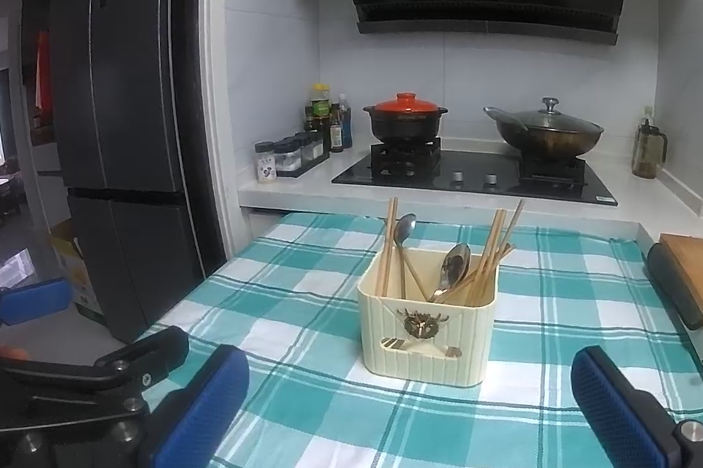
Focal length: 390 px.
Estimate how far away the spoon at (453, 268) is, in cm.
52.2
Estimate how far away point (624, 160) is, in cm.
128.2
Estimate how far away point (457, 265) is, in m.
0.512
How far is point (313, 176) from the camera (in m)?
1.114
